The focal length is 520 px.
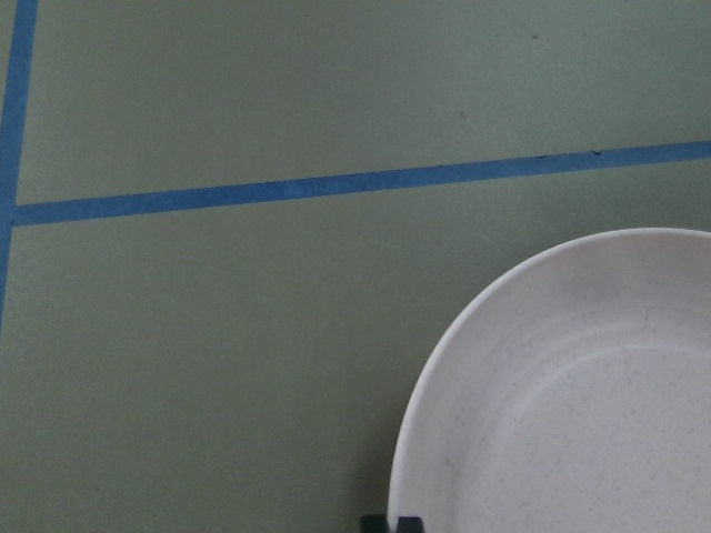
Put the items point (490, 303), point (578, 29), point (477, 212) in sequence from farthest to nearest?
1. point (578, 29)
2. point (477, 212)
3. point (490, 303)

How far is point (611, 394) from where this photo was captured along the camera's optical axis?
0.201m

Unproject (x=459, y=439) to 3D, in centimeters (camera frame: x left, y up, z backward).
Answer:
(-3.6, -5.9, -18.1)

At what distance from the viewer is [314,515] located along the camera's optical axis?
180mm

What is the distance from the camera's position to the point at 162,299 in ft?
0.675

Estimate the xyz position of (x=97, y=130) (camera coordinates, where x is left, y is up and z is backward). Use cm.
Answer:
(11.8, 6.3, -23.4)

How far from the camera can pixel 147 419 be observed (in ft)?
0.616

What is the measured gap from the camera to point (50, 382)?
190 mm

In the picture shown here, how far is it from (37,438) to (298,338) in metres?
0.098

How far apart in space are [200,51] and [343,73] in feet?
0.237

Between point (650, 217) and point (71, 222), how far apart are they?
25.8 centimetres

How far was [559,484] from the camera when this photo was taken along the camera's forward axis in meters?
0.187

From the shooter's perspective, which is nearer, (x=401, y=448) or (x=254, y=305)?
(x=401, y=448)

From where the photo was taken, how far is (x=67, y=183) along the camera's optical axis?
22.3 centimetres

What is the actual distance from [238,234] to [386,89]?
0.349 ft

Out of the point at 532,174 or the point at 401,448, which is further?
the point at 532,174

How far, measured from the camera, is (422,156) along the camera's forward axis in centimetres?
24.4

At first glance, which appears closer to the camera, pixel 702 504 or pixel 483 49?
pixel 702 504

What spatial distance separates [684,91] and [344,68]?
18.2 cm

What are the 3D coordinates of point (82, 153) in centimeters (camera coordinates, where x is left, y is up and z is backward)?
(12.1, 5.1, -22.9)

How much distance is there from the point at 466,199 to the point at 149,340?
0.148m

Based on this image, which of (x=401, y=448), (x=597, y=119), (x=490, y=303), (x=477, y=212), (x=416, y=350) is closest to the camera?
(x=401, y=448)

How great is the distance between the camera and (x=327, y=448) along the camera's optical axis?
189 mm
